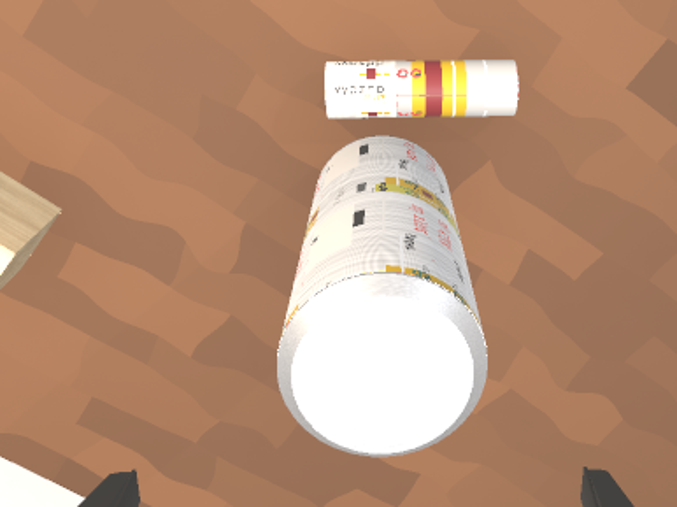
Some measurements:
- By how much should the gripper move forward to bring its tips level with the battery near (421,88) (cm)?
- 15.3 cm.
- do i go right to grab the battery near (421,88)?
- Yes.
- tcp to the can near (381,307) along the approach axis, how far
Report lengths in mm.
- 39 mm.
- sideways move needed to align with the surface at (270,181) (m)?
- 0.047 m left.
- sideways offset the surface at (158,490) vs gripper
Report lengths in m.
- 0.108 m left.
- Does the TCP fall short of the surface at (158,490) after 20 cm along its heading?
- No.
